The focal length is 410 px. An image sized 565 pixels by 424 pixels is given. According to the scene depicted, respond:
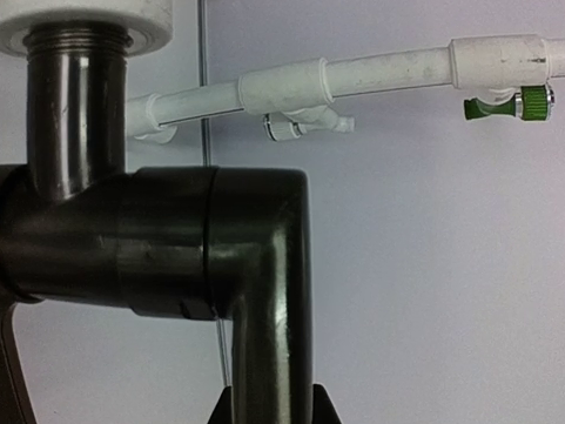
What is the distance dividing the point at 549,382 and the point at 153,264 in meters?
0.707

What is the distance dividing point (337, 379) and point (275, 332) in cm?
67.2

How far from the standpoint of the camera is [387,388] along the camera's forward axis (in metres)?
0.631

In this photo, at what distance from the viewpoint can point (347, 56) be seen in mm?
645

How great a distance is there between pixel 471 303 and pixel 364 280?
17.9cm

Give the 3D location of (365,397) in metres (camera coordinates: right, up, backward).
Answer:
(0.145, -0.323, -0.644)

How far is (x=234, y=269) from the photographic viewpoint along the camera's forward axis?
59mm

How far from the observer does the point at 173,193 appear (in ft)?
0.202

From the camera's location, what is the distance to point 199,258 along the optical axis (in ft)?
0.192

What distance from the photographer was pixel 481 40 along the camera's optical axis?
215 millimetres

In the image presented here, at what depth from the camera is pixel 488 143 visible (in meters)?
0.565

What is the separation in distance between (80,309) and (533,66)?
1.630ft

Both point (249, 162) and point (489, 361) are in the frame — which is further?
point (249, 162)

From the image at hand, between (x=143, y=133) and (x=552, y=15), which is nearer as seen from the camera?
(x=143, y=133)

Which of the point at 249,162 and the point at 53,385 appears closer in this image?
the point at 53,385

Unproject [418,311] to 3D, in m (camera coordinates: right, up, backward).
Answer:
(0.218, -0.161, -0.611)

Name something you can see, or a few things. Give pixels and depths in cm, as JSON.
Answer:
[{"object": "black faucet", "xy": [143, 236], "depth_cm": 5.9}]

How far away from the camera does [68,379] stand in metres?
0.396
